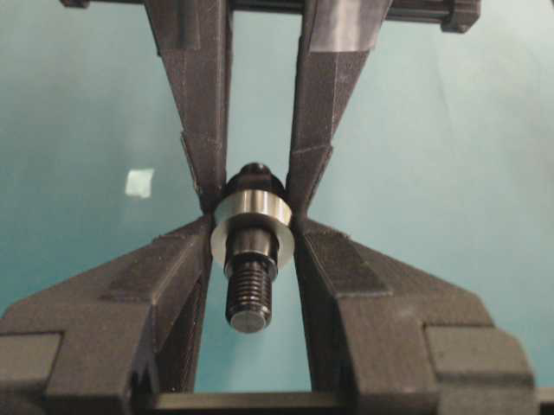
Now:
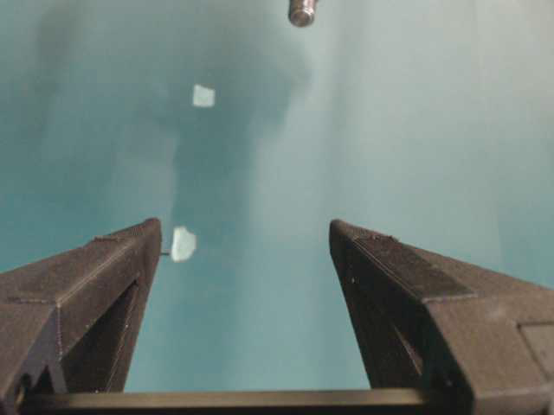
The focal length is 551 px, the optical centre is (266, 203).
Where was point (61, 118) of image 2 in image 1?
out of view
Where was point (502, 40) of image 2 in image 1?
[529, 231]
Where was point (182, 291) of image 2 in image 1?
out of view
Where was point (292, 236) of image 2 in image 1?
out of view
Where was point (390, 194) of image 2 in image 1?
out of view
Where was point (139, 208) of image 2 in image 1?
out of view
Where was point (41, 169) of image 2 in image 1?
out of view
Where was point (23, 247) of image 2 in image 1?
out of view
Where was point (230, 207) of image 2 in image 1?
out of view
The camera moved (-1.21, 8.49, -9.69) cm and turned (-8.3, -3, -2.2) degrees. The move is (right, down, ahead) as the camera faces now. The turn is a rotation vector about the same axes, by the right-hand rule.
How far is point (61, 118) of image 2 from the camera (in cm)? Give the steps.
Same point in image 1: out of view, so can't triangulate
Depth ≈ 26.2 cm
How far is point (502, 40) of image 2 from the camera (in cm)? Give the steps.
Same point in image 1: (529, 231)
Lens distortion: small
With the camera's turn undone = (529, 231) rotated by (8.3, 3, 2.2) degrees = (566, 162)
Disparity in y = 162 - 40 = 122 px
Pixels from centre = 162 - 203 = -41 px
Depth = (focal length × move down - pixels from centre × move ahead) / disparity = (551 × 8.49 - (-41) × (-9.69)) / 122 = (4677.99 - 397.29) / 122 = 4280.7 / 122 = 35.1 cm
